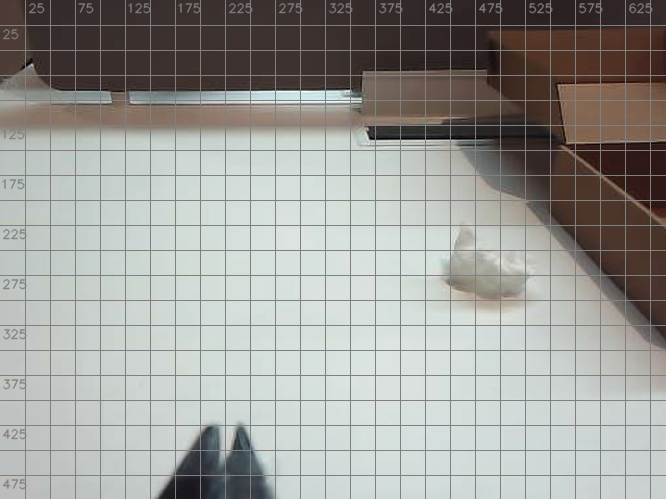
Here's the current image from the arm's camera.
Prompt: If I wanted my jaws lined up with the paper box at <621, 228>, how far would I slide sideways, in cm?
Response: 23.6 cm to the right

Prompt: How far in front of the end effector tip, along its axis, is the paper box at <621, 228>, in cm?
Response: 28.8 cm

